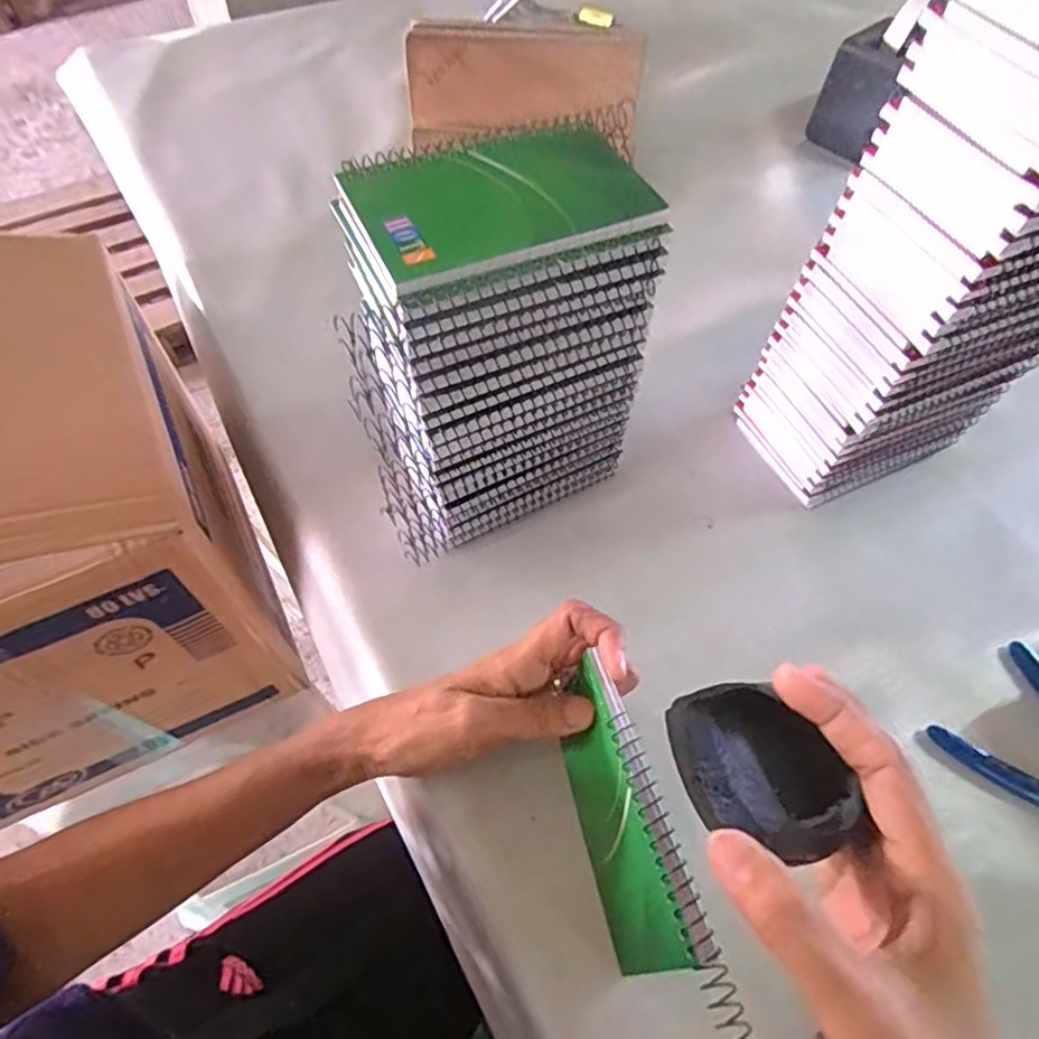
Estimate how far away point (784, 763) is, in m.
0.239
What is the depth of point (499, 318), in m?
0.330
